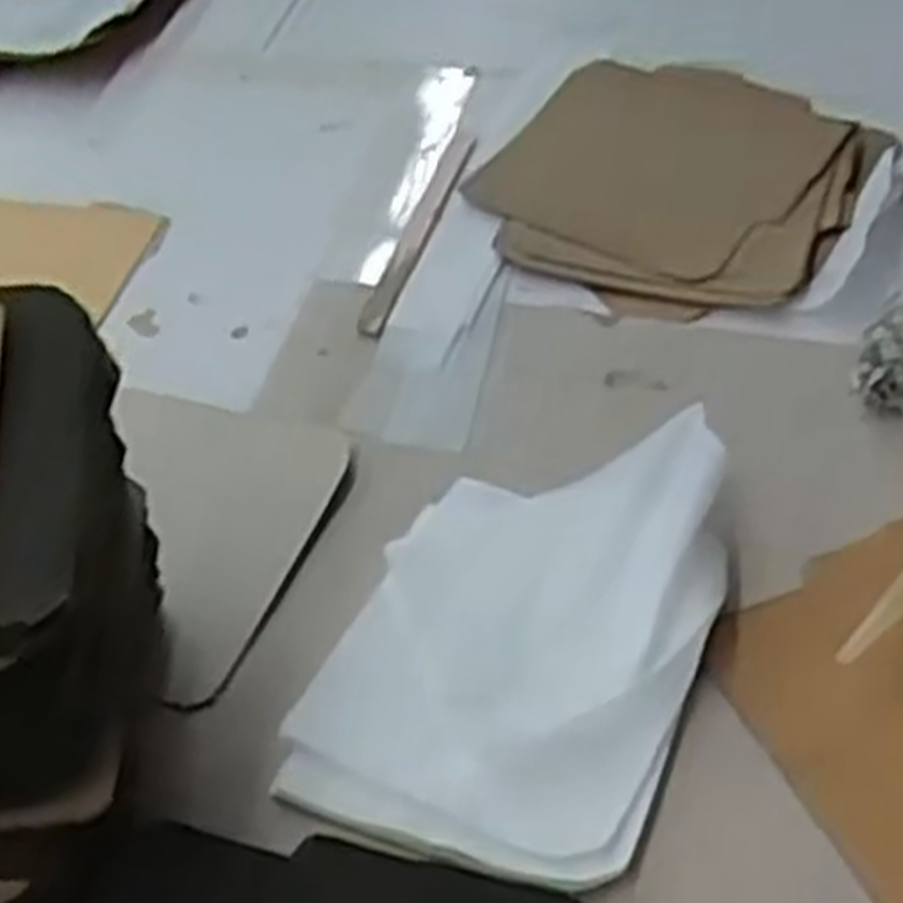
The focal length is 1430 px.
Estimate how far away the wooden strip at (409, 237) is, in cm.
63.3
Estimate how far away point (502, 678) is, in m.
0.45
